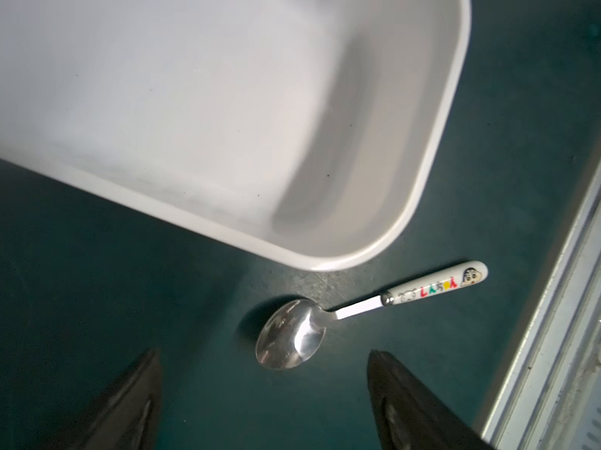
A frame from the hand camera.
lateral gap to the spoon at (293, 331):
right by 1.5 centimetres
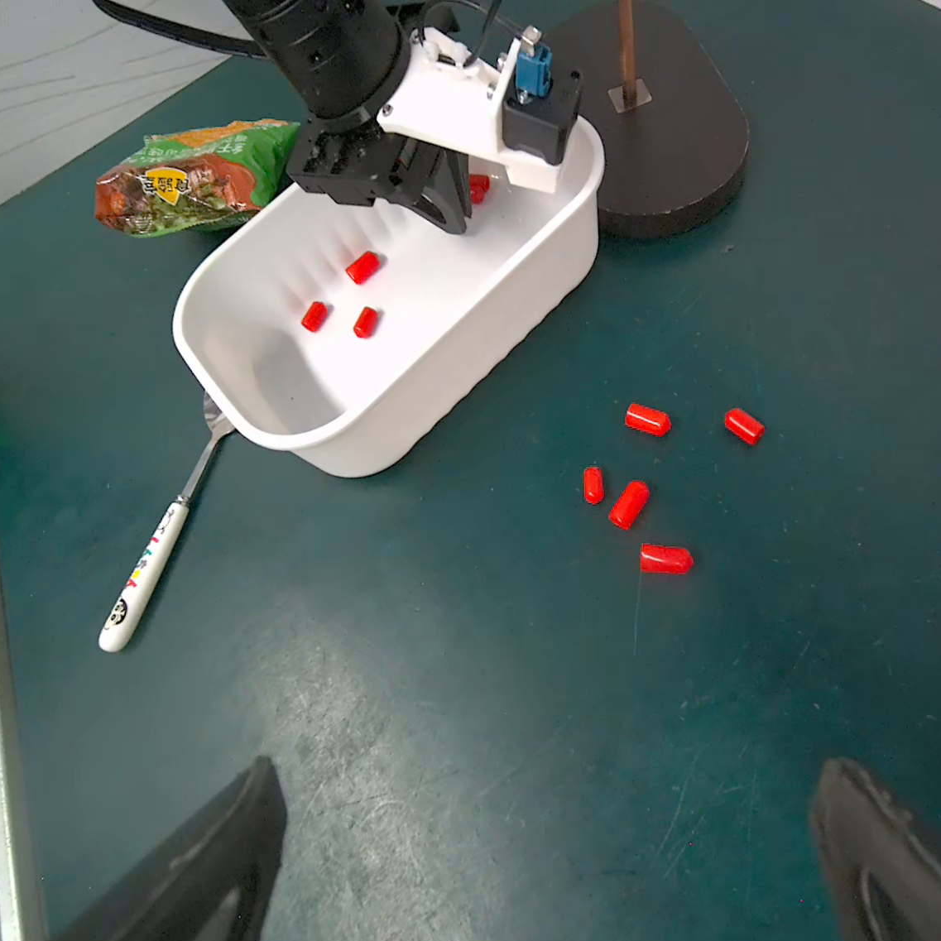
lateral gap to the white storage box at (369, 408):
left by 8.6 centimetres
